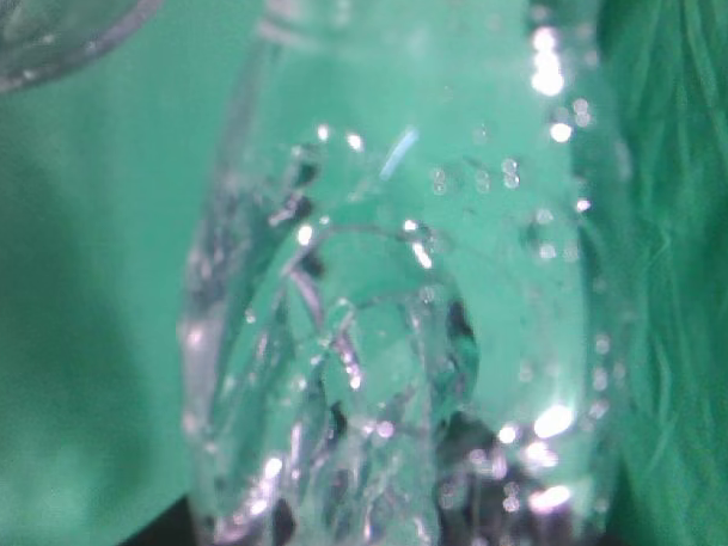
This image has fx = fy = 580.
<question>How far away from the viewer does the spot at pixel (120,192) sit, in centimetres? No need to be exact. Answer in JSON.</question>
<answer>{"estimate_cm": 19}</answer>
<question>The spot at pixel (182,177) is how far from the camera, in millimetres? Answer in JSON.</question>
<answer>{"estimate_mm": 207}</answer>
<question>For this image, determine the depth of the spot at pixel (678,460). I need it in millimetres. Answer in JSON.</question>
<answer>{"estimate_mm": 392}</answer>
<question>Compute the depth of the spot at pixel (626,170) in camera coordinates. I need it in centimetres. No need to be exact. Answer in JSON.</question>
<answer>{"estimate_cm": 39}</answer>
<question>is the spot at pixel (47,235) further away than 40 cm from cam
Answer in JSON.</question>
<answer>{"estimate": false}</answer>
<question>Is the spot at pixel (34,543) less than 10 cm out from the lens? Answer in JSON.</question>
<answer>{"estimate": false}</answer>
